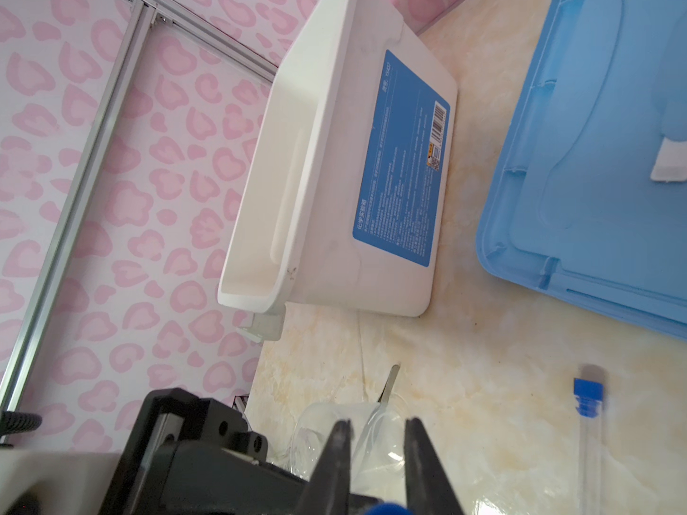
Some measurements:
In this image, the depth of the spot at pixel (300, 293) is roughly 9.5 inches.
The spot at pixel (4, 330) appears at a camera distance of 25.0 inches.
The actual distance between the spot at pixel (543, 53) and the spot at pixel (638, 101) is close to 4.1 inches.
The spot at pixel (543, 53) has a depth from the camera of 10.7 inches.
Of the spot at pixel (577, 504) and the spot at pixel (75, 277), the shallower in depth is the spot at pixel (577, 504).
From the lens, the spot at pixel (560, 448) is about 7.8 inches away.
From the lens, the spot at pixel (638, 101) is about 7.8 inches away.
